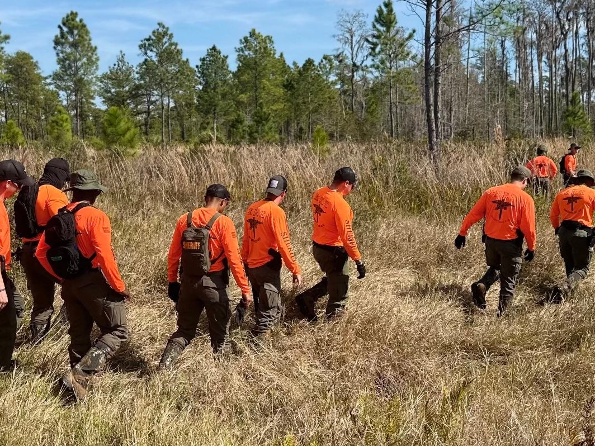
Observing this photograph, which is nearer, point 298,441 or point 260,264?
point 298,441

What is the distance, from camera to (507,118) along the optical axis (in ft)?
139

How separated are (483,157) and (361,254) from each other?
4.86 metres

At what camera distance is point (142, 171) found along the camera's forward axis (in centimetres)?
1089

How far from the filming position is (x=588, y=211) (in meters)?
6.17

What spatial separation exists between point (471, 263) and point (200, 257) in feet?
14.5

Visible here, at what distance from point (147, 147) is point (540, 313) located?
36.4ft

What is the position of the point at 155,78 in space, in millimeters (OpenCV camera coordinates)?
(-9976, -10165, 36561)

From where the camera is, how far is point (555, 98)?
37.2m

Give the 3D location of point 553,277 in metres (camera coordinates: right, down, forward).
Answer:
(3.26, 0.69, 6.71)

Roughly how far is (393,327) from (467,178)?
5.82 metres

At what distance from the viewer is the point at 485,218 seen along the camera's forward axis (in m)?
5.70

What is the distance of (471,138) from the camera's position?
21.9m

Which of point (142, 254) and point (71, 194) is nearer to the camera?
point (142, 254)

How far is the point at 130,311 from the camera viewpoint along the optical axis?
16.9 ft

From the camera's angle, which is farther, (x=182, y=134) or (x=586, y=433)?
(x=182, y=134)

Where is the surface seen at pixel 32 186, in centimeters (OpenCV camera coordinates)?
(-230, -31, 449)

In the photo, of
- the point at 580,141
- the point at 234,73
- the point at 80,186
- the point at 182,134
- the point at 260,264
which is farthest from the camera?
the point at 182,134

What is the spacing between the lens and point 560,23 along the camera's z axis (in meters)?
36.9

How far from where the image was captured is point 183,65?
37.7 m

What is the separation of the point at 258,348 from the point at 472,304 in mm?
2688

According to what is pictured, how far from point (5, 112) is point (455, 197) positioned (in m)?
44.0

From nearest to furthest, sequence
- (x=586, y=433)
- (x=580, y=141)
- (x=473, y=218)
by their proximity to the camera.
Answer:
(x=586, y=433)
(x=473, y=218)
(x=580, y=141)
